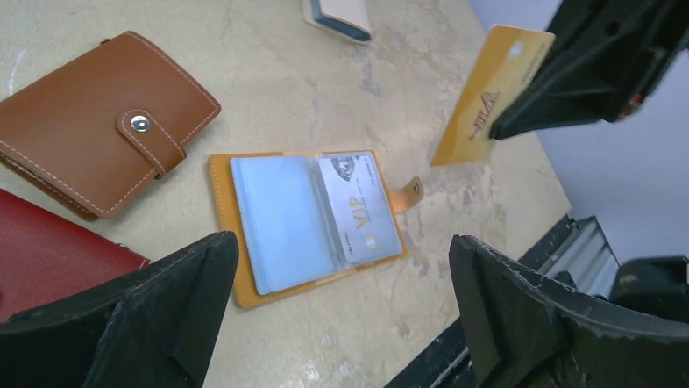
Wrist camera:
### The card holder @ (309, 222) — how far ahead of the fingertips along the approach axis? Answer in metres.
approximately 0.083 metres

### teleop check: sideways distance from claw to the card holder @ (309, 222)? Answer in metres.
left by 0.031 metres

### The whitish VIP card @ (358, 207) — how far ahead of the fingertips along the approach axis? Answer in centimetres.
approximately 11.1 centimetres

